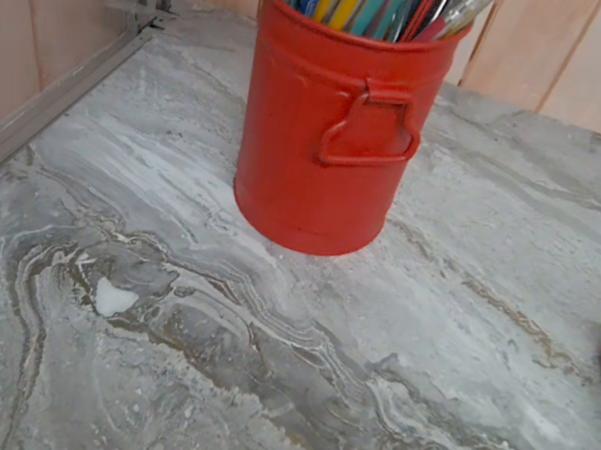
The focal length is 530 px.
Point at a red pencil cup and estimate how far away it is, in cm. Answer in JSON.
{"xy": [339, 93], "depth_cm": 22.0}
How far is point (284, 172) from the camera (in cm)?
25.8
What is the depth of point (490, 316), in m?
0.27
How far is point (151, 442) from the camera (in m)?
0.21
